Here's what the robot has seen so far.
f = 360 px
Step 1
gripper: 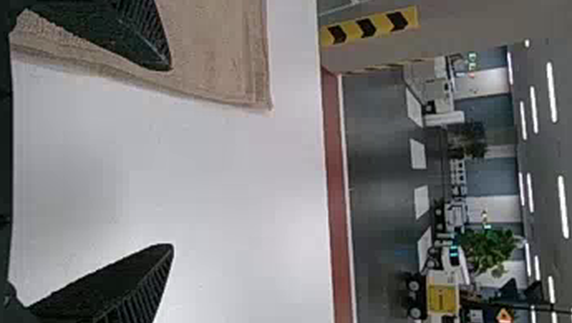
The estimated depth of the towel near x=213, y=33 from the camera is 0.35 m.
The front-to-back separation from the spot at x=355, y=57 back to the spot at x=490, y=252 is 5.32 m.
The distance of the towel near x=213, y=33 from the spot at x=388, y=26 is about 1.98 m.
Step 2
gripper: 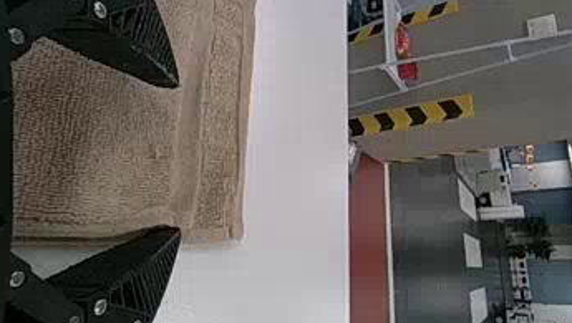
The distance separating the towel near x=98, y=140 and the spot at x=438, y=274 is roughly 4.40 m.
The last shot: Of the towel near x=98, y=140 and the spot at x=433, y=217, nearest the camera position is the towel near x=98, y=140.
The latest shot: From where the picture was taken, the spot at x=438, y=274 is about 3.96 m away.
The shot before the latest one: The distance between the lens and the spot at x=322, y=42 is 2.30 m.
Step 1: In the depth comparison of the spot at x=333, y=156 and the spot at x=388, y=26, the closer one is the spot at x=388, y=26.
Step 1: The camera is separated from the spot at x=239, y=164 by 0.39 m.
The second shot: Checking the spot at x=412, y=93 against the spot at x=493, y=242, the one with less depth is the spot at x=412, y=93.
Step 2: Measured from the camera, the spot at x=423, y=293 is 3.40 m away.
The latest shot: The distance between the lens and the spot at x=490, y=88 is 1.76 m.
